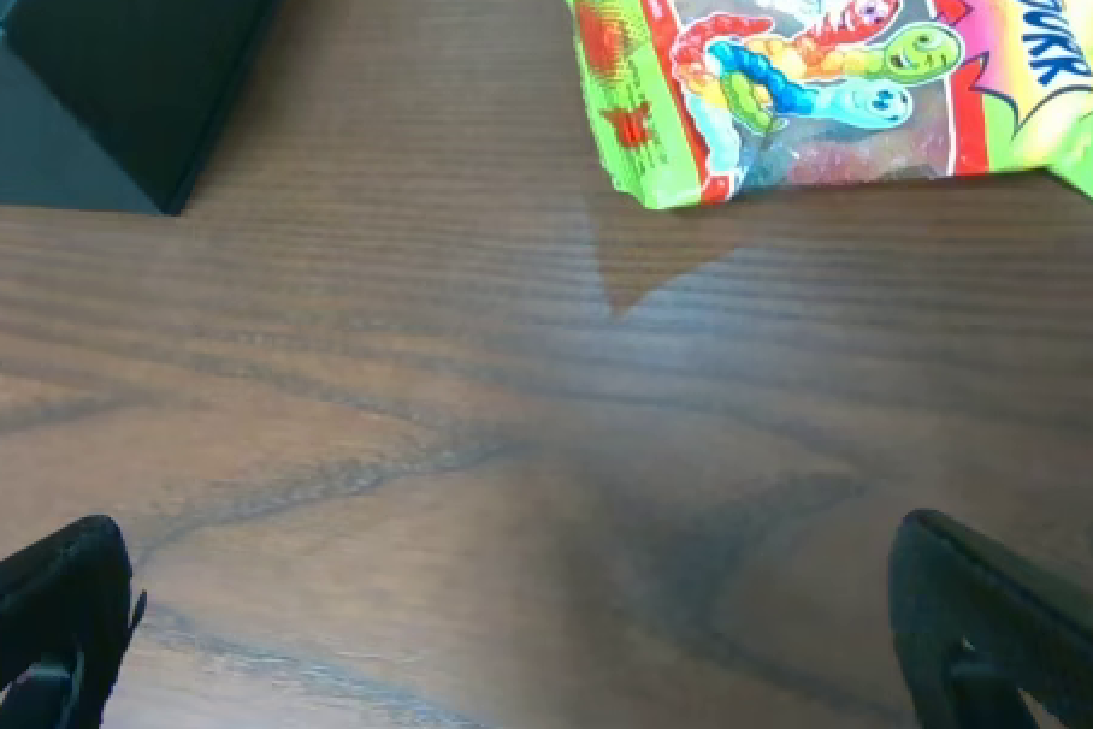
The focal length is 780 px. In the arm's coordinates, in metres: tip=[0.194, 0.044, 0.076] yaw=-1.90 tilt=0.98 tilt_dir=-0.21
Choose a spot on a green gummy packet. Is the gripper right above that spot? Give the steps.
Green gummy packet: pixel (889, 32)
Going straight down, the gripper lands at: (564, 660)
Error right in the picture ≈ 0.096 m
Error up in the picture ≈ 0.149 m
Picture right, in the arm's axes = (cos(yaw), sin(yaw)) = (cos(-1.90), sin(-1.90)) = (-0.323, -0.946)
Picture up, in the arm's axes = (-sin(yaw), cos(yaw)) = (0.946, -0.323)
Move = error right × picture right + error up × picture up = 0.096 × (-0.323, -0.946) + 0.149 × (0.946, -0.323) = (0.110, -0.139) m
Target = tip + move = (0.194, 0.044) + (0.110, -0.139) = (0.304, -0.095) m
Distance to move = √(0.110² + (-0.139)²) = 0.177 m
Lined up (within 0.02 m)? 0.177 ≥ 0.02, so no
